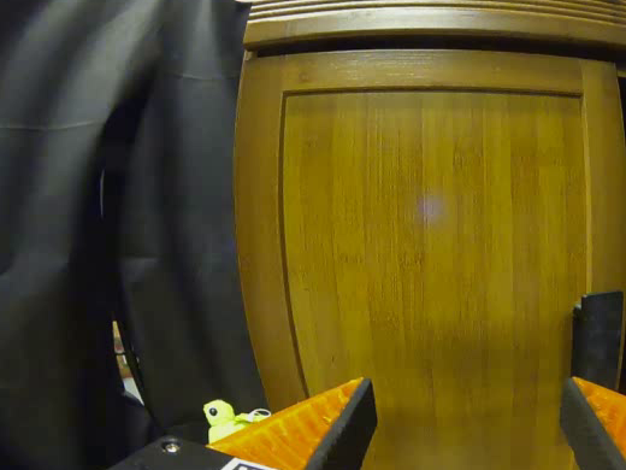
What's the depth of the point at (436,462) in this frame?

Depth: 248 mm.

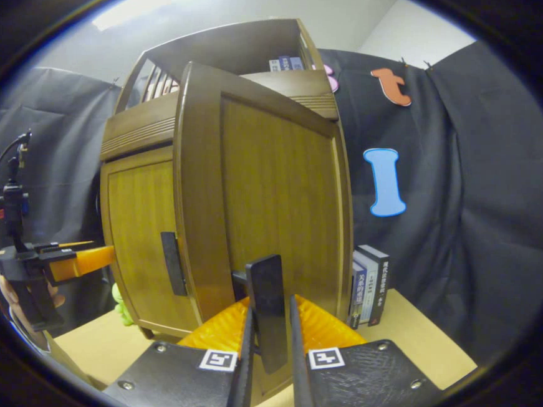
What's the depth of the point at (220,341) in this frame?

Depth: 75 mm.

